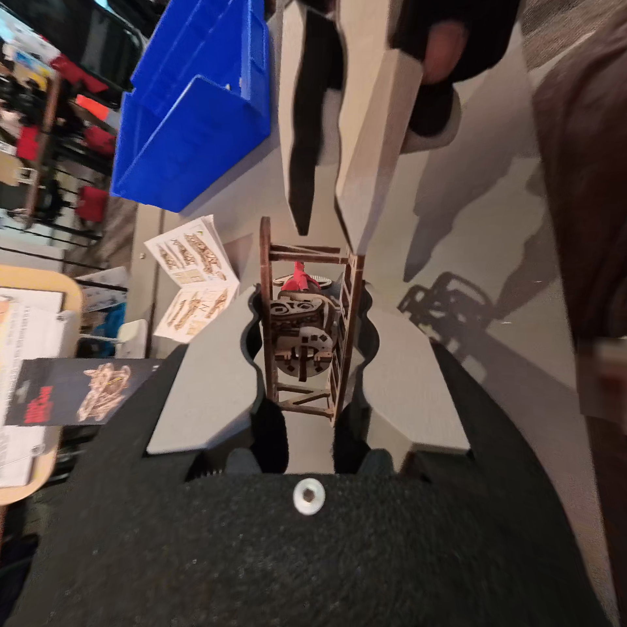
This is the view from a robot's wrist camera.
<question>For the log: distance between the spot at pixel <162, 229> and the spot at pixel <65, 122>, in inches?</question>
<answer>93.2</answer>
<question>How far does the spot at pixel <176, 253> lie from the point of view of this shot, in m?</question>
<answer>0.375</answer>
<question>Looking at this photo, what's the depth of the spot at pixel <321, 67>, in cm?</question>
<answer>12.3</answer>
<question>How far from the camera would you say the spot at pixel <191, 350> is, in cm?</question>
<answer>9.0</answer>
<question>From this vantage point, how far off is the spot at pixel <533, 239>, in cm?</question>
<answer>15.8</answer>
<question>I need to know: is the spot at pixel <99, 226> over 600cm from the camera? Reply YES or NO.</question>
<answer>NO.</answer>
